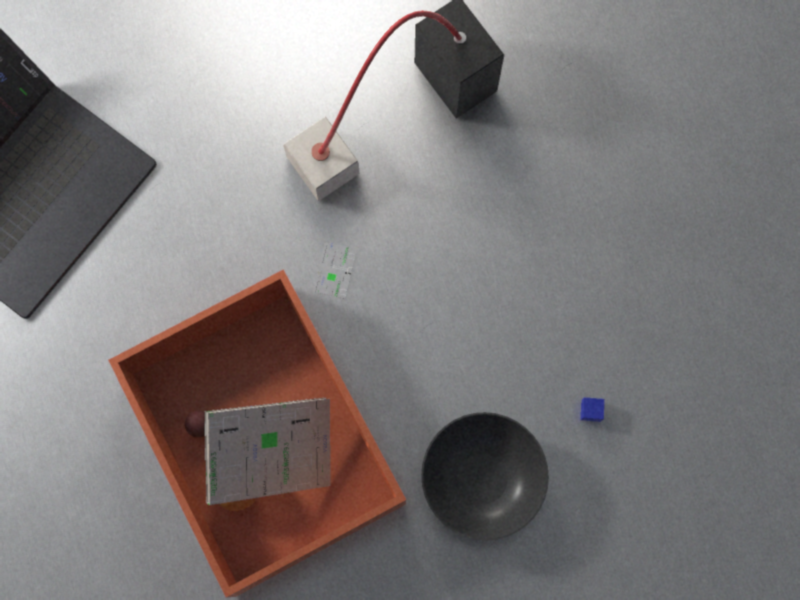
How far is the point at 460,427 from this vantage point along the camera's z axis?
2.05m

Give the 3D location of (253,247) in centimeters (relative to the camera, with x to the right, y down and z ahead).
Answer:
(-24.1, -8.6, 215.1)

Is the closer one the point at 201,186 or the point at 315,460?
the point at 315,460

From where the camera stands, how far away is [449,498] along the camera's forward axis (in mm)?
2050

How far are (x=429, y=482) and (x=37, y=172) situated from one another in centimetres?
82.4

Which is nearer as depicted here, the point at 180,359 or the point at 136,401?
the point at 136,401

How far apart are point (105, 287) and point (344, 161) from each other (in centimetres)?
44.2

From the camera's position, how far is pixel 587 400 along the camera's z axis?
206.3 cm

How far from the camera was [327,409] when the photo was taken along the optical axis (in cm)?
203.3

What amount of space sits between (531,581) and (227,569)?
0.47 metres

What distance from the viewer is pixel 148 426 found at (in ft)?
6.45

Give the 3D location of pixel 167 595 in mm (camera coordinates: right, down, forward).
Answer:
(-361, 459, 2031)

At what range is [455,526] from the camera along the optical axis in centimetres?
200.8

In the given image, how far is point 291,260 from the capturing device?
2146mm

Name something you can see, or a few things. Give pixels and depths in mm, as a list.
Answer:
- laptop [53,179]: 2162 mm
- ball [195,424]: 2043 mm

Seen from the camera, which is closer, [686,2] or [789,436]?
[789,436]

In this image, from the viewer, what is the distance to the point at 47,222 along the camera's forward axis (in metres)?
2.15

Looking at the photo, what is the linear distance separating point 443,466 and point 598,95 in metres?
0.68
